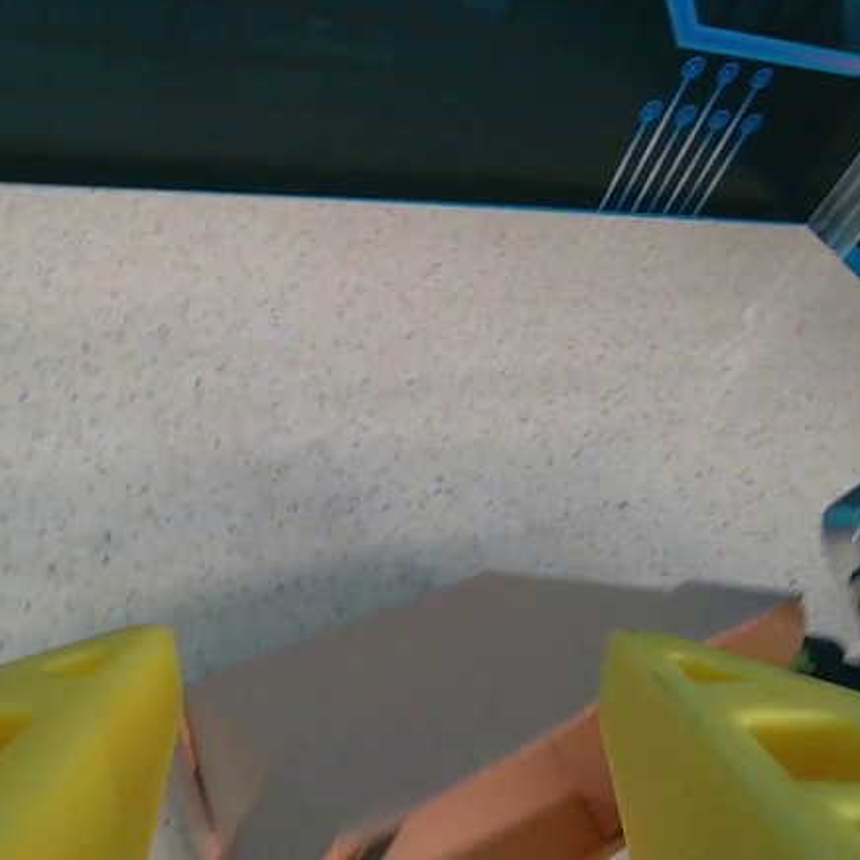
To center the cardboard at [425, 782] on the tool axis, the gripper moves 0.7cm right and 6.8cm down.
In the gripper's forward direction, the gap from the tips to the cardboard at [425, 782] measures 3.3cm.
